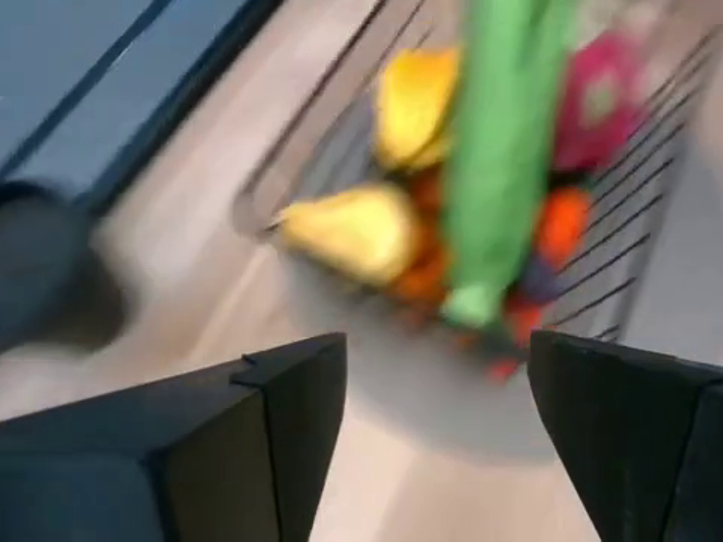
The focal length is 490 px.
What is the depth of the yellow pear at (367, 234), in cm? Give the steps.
Real size: about 9.5 cm
Edges: (282, 234), (414, 234)
Apparent size = 414 - 282 = 132 px
Distance = focal length * real size / apparent size = 490 * 9.5 / 132 = 35.3 cm
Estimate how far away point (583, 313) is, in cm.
37.5
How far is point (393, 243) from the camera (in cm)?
34.5
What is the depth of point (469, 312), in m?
0.316
